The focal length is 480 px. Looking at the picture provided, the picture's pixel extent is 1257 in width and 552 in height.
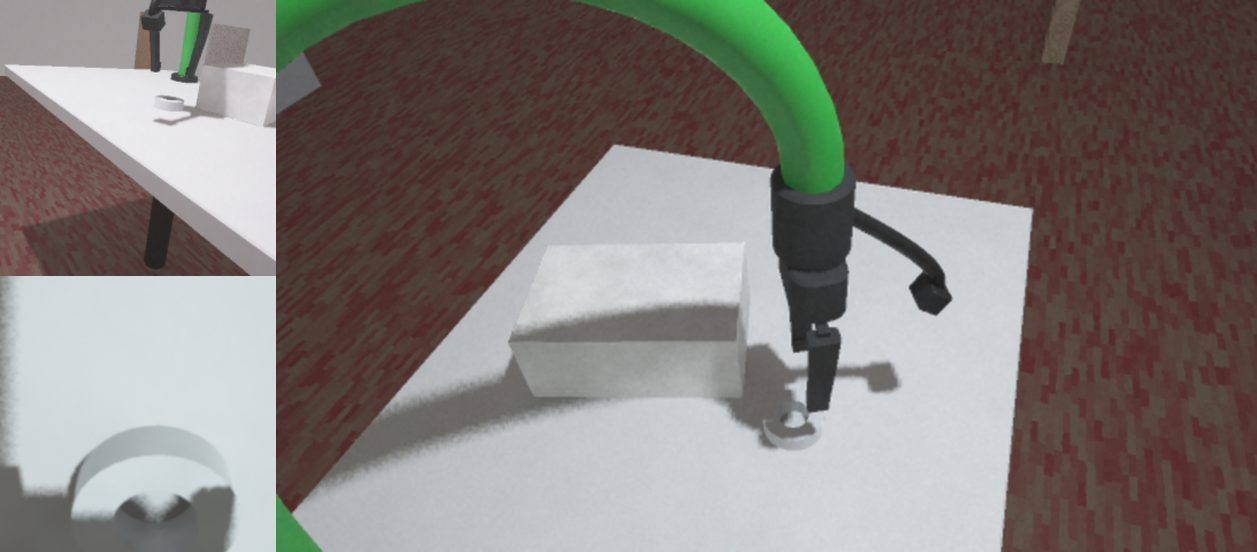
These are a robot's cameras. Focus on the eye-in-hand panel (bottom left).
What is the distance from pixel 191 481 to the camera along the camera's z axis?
16.1cm

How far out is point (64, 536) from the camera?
19.9 cm

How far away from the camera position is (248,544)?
0.660 feet

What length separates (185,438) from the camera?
0.168 m

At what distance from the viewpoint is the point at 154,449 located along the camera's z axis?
159 millimetres

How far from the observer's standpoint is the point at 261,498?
18.9 cm
